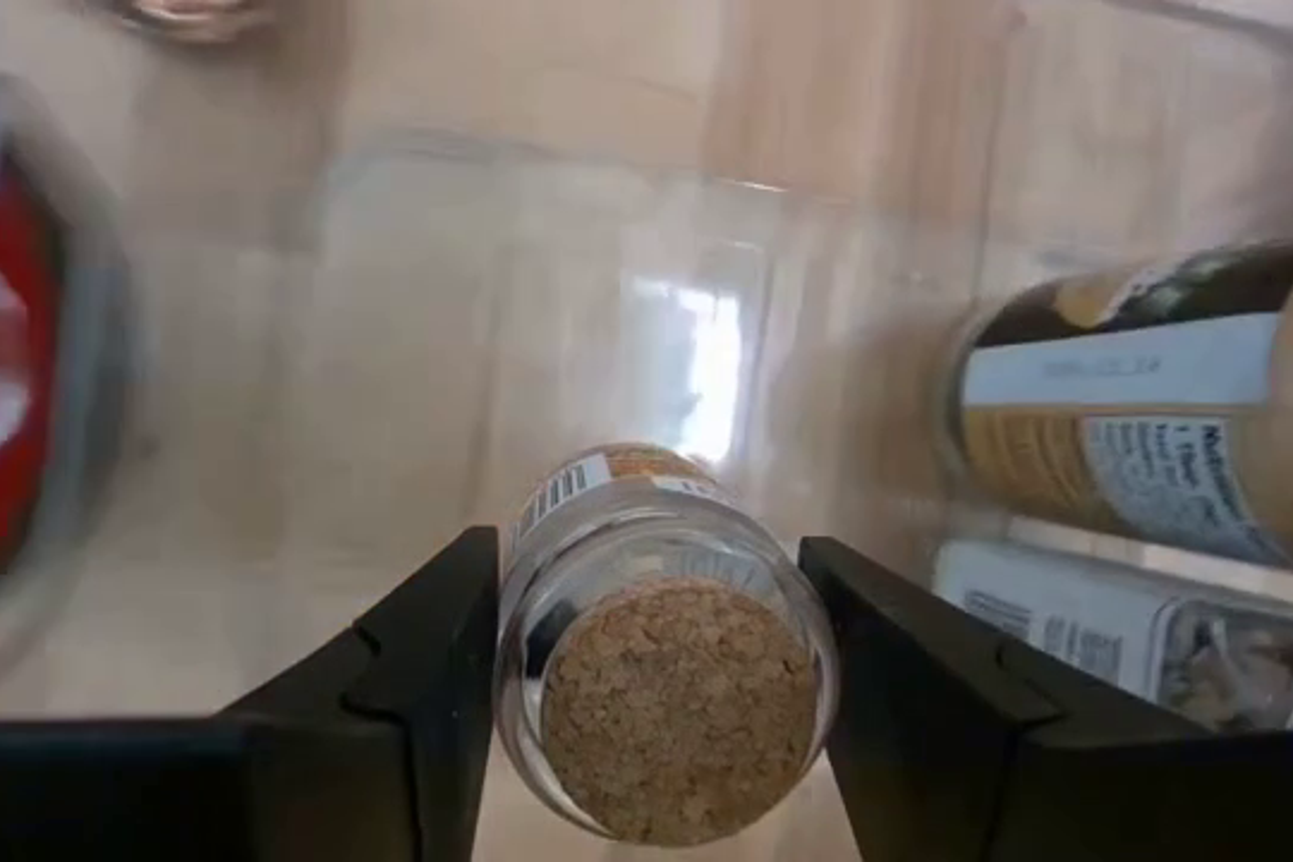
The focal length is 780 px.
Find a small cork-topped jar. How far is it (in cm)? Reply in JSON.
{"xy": [664, 650], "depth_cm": 8.3}
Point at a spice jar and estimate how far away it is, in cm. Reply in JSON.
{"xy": [1143, 422], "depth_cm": 13.0}
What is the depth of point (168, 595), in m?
0.182
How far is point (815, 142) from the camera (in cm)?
19.7
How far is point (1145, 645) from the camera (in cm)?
13.0
